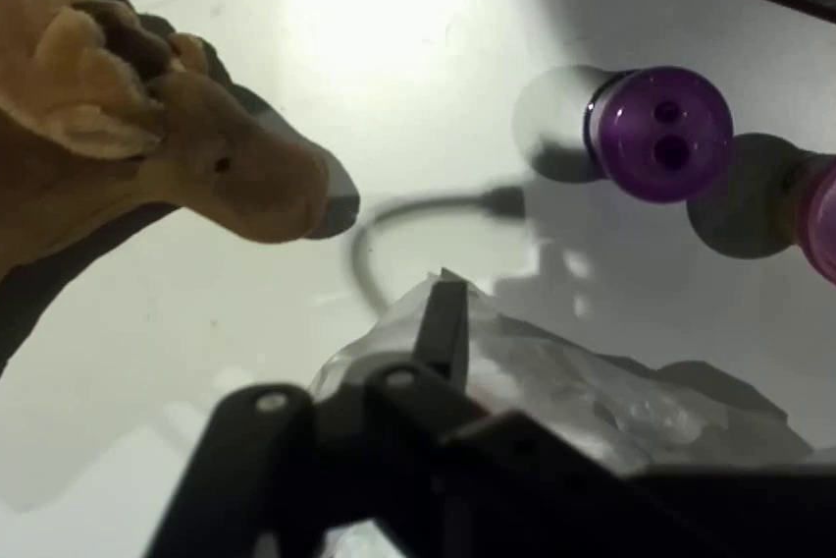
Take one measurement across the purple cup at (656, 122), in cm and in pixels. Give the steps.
Real span ≈ 4.5 cm
Edges: (652, 68), (664, 203)
Span in the image = √((664 - 652)² + (203 - 68)²) = 136 px
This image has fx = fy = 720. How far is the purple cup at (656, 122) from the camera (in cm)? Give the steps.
Depth = focal length · real span / span in the image = 720 · 4.5 / 136 = 23.8 cm
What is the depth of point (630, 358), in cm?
31.2
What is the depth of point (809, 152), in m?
0.298
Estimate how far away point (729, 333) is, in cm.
31.1
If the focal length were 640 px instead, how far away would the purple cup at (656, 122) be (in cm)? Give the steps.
Depth = focal length · real span / span in the image = 640 · 4.5 / 136 = 21.2 cm
